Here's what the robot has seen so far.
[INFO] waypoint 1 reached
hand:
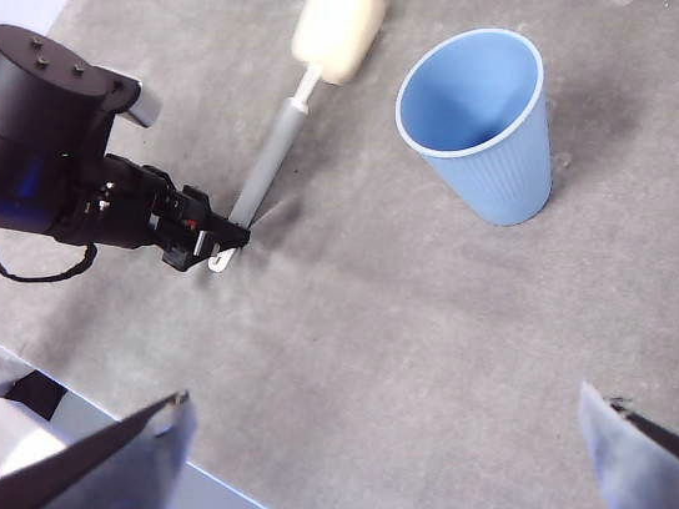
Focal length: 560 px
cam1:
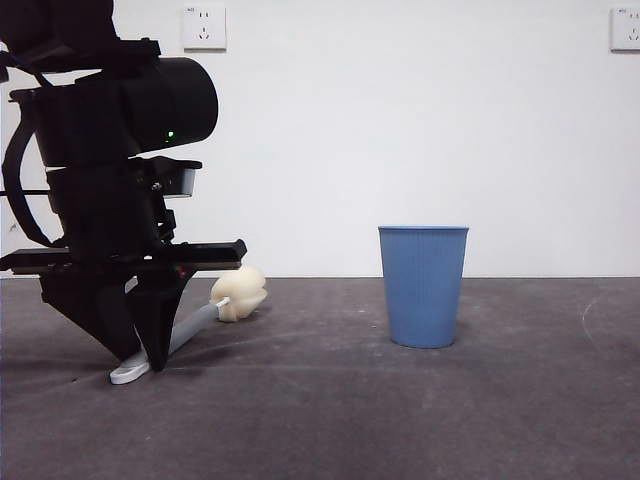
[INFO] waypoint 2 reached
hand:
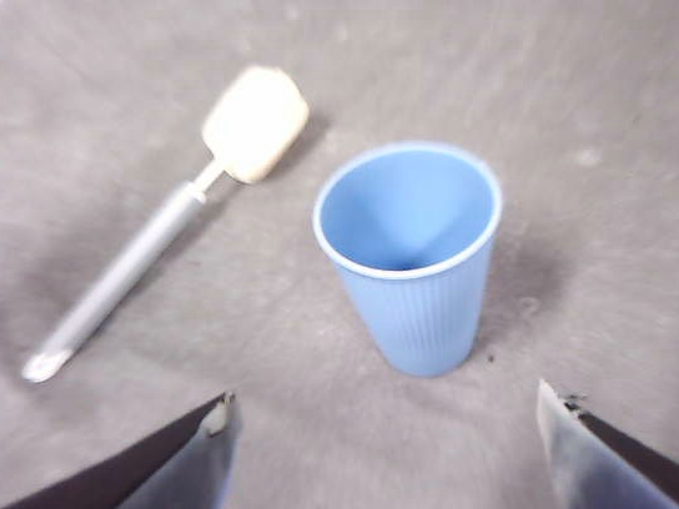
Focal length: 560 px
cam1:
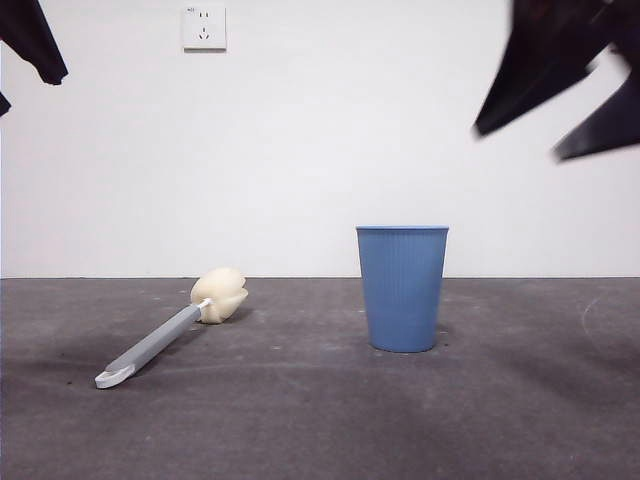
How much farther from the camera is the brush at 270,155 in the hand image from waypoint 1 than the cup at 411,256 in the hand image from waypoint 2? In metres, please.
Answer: 0.175 metres
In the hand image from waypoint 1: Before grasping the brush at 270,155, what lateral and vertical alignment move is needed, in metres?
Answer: 0.104 metres left; 0.012 metres up
